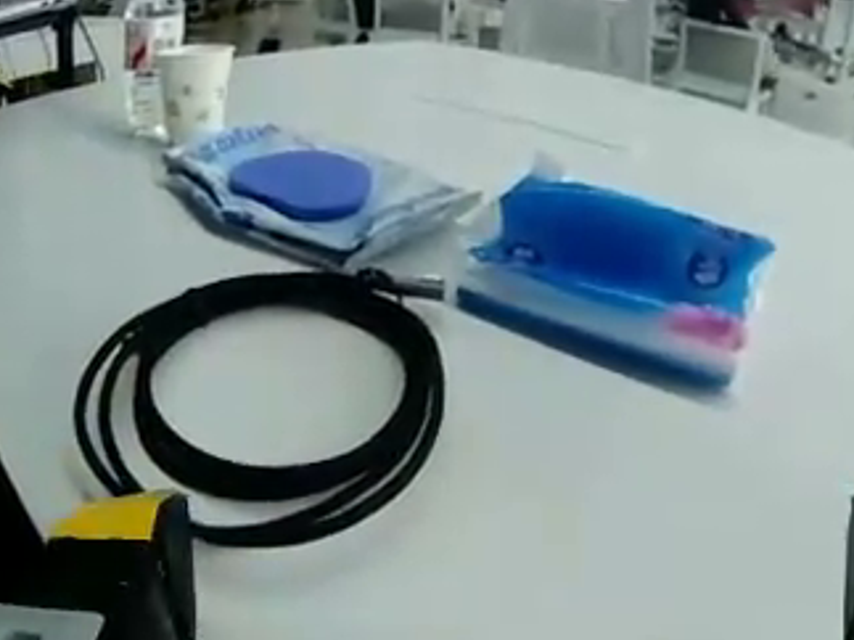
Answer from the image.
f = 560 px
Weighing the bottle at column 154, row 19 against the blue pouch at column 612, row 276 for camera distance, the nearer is the blue pouch.
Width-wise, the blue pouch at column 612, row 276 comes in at 7 cm.
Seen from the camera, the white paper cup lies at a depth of 39 cm.
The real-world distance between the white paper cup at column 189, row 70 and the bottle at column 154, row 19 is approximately 8 cm.
